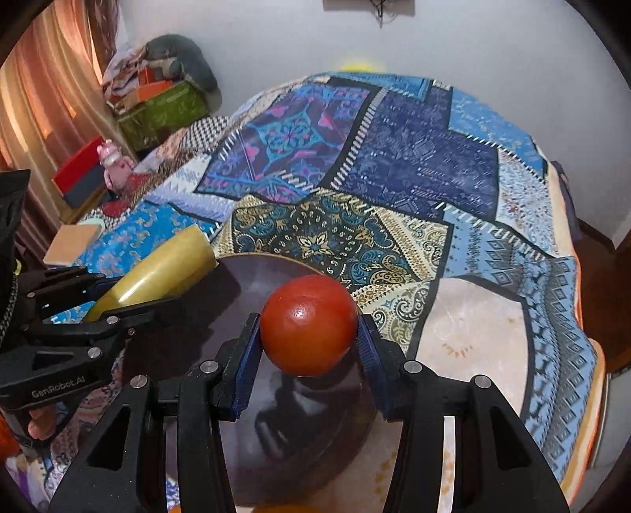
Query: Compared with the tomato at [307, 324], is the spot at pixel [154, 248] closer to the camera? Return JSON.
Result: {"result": false}
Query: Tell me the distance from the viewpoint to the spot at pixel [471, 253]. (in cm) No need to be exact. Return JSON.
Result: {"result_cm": 21}
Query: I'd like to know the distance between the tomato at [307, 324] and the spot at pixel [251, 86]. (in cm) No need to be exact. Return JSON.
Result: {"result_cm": 149}
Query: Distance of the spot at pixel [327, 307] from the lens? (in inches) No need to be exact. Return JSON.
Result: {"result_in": 4}
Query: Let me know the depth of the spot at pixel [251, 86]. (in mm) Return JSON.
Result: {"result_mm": 1120}
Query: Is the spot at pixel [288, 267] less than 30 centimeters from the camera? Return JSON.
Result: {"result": true}
